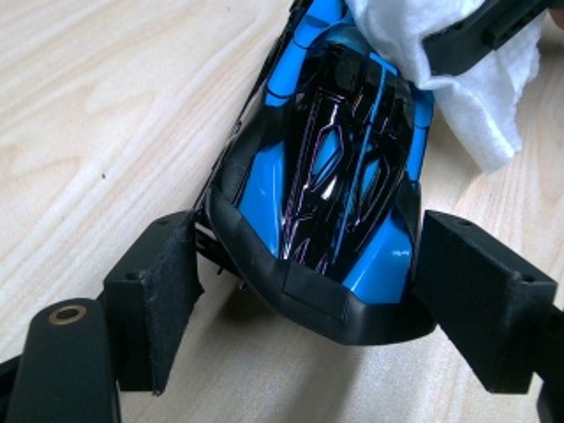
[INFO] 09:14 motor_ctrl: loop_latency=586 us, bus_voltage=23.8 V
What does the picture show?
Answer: A blue and black toy car sits between black gripper jaws on a light wooden surface, while another black gripper holds a white cloth against it.
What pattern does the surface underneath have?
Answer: It has a pale wood grain with faint streaks.
I want to know how far the car at [333, 177] is from the camera. A rough figure will do.
Answer: 10 cm
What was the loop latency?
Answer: The loop latency was 586 us.
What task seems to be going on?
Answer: Wiping a toy car
